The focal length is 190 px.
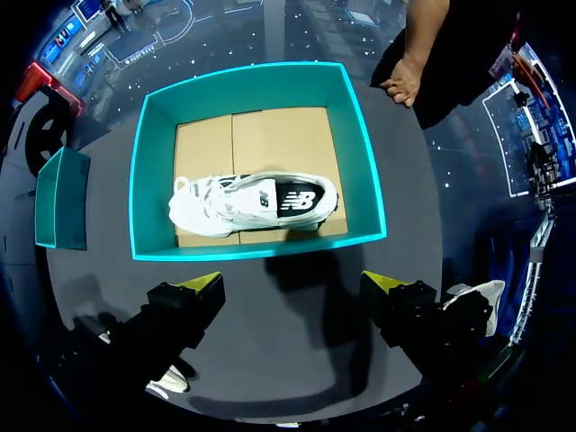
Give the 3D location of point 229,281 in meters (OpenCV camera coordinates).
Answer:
(-0.125, 0.146, 0.345)

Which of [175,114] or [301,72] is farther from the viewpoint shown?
[175,114]

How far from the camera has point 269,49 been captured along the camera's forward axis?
414mm

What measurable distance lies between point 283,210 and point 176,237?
236 mm

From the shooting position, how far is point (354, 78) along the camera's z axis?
0.417 metres

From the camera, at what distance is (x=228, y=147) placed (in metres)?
0.368

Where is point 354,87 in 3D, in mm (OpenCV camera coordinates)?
(163, -315, 412)

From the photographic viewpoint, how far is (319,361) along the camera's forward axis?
331 millimetres

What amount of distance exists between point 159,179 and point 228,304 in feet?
0.933

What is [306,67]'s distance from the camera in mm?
262

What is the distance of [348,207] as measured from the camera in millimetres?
347

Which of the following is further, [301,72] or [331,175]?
[331,175]

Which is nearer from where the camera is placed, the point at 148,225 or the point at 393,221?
the point at 148,225

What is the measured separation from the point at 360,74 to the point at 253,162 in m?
0.401

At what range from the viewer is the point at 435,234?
381 mm

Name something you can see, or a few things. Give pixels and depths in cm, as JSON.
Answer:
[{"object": "white shoe", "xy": [253, 202], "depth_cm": 25.8}, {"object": "box", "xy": [155, 179], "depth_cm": 28.7}]

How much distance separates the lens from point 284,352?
33.1 cm

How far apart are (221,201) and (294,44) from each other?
521 mm
